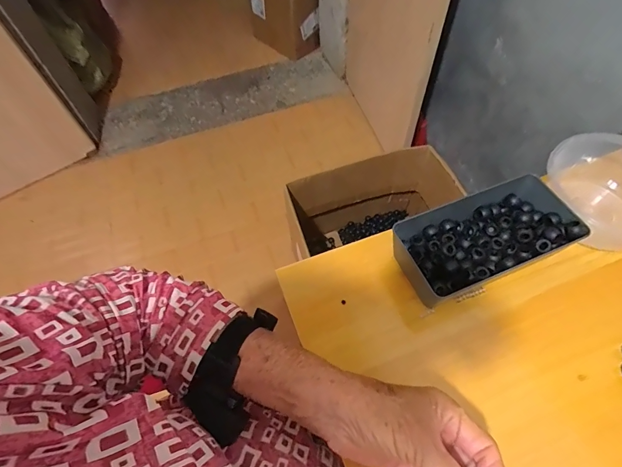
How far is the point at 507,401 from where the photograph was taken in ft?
1.041

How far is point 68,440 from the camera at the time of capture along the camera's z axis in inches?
7.70

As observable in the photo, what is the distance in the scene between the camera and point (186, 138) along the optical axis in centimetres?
117.1

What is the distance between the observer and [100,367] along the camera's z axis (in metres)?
0.245

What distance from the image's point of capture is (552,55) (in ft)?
2.131

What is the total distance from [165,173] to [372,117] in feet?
2.335

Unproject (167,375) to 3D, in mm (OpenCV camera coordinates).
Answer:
(-126, 124, 306)

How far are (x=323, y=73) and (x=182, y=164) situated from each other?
28.70 inches

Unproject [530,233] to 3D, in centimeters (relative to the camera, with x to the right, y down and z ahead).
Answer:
(22.9, 0.0, 36.5)

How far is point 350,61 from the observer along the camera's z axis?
1.365 m

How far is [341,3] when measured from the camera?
1249 mm

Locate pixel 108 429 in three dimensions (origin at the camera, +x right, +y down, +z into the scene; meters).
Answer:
(-0.127, 0.123, 0.220)

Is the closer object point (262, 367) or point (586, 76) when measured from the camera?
point (262, 367)

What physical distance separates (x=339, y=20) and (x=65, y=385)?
1446 millimetres

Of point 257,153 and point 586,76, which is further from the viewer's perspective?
point 257,153

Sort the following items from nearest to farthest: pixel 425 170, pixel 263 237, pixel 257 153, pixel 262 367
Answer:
pixel 262 367
pixel 425 170
pixel 263 237
pixel 257 153

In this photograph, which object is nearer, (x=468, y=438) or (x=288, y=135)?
(x=468, y=438)

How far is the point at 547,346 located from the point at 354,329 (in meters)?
0.188

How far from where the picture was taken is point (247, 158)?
1164 mm

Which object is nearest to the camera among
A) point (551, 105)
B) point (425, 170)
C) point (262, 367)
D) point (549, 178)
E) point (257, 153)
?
point (262, 367)

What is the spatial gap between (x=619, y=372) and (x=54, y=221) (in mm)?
1247

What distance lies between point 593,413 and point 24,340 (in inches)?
17.68

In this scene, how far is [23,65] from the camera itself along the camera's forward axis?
67.8 centimetres
